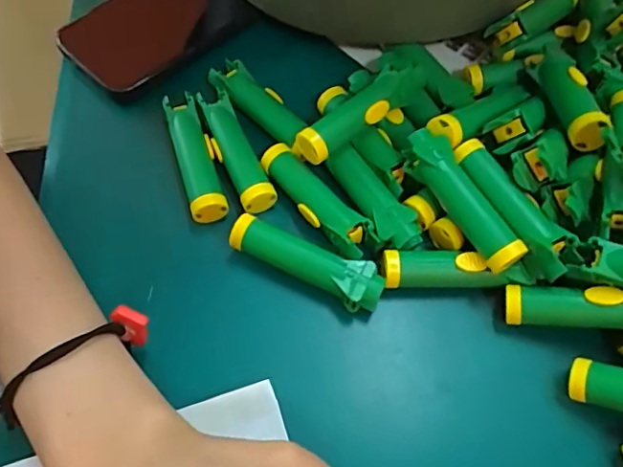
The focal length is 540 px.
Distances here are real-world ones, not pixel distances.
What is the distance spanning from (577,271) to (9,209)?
26.5cm

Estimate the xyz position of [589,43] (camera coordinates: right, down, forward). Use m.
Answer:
(0.163, -0.111, 0.317)

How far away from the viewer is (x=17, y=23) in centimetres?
66.9

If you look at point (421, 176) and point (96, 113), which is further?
point (96, 113)

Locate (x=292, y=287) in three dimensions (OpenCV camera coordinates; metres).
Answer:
(-0.010, 0.028, 0.284)

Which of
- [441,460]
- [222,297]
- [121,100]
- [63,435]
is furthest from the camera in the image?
[121,100]

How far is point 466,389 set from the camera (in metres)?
0.270

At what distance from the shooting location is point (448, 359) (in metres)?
0.275

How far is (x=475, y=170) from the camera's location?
27.6cm

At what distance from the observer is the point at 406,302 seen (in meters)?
0.281

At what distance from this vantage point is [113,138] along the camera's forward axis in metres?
0.343

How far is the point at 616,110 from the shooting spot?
27.2 centimetres

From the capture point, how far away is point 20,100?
2.313 ft

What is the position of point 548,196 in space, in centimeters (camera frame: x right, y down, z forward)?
(11.8, -1.8, 26.8)

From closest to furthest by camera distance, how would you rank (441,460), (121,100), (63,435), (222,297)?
(63,435)
(441,460)
(222,297)
(121,100)

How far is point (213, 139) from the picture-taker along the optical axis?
310 millimetres

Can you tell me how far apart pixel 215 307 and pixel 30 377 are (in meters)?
0.106

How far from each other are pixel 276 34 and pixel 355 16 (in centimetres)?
6.1

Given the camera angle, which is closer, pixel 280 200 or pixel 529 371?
pixel 529 371

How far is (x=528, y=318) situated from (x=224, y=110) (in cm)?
19.9

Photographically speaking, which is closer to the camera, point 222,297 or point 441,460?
point 441,460

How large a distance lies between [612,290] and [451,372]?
85mm

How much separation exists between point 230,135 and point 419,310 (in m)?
0.145
